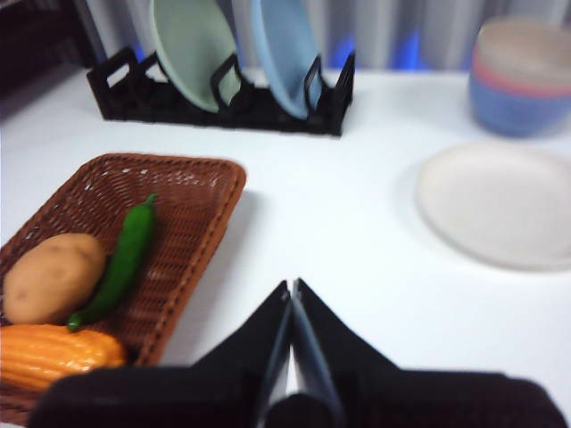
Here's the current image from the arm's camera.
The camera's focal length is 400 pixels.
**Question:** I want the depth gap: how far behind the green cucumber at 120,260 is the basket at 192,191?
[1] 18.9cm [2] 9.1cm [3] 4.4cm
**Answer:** [2]

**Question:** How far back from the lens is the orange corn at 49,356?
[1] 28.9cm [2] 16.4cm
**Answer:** [1]

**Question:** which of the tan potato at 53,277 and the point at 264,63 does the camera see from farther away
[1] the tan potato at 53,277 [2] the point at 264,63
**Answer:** [2]

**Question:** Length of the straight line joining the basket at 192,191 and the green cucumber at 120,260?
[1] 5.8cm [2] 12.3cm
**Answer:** [2]

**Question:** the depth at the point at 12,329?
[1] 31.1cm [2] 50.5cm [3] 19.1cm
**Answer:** [1]

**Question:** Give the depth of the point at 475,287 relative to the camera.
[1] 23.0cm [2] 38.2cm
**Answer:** [2]

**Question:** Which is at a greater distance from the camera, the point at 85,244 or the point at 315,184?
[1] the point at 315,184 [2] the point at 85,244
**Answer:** [1]

